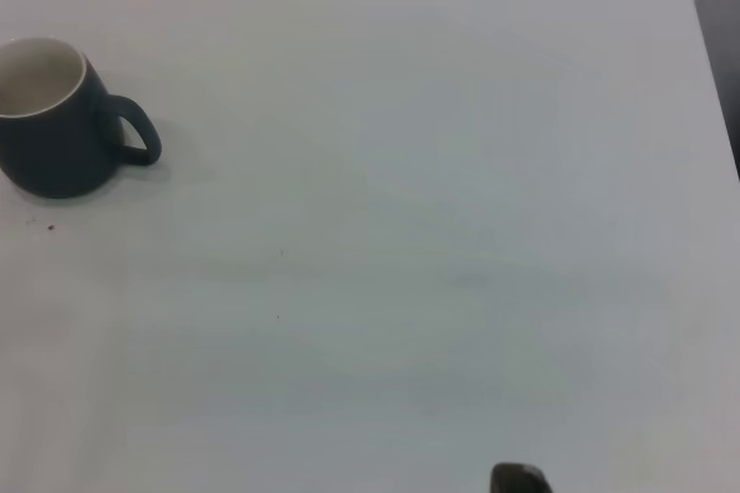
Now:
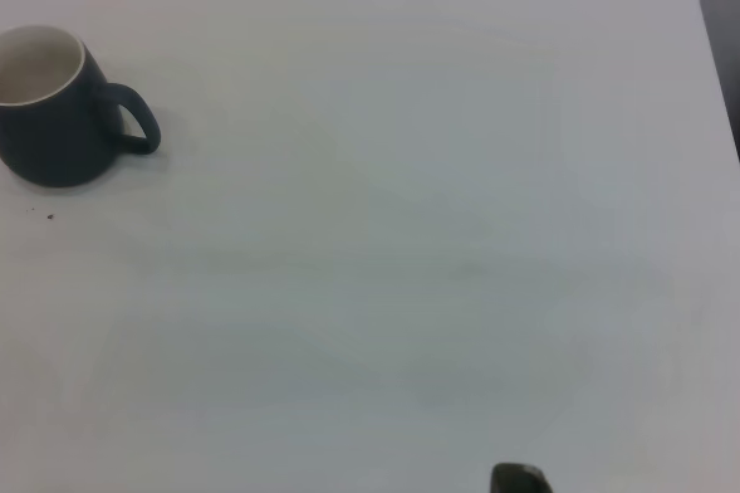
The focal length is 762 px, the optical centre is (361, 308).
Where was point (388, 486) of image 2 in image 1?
out of view
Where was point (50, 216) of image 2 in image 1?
[51, 228]
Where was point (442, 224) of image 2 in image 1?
[441, 234]
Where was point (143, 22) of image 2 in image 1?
[144, 34]
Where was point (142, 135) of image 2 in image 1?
[143, 146]
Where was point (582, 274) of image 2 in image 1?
[581, 284]
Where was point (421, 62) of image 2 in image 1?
[420, 73]
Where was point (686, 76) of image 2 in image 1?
[684, 87]
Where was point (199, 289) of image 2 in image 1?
[198, 300]
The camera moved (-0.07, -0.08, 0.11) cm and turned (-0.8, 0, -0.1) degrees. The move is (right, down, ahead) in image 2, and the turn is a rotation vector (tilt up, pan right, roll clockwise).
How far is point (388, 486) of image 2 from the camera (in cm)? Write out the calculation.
In image 1: out of view, so can't triangulate
Estimated depth: about 46.9 cm
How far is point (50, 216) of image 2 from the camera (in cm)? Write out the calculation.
In image 1: (51, 228)
Lens distortion: small
With the camera's turn undone = (51, 228) rotated by (0.8, 0, 0.1) degrees = (51, 217)
Disparity in x = 51 - 50 = 1 px, too small to triangulate
Estimated depth: about 57.4 cm
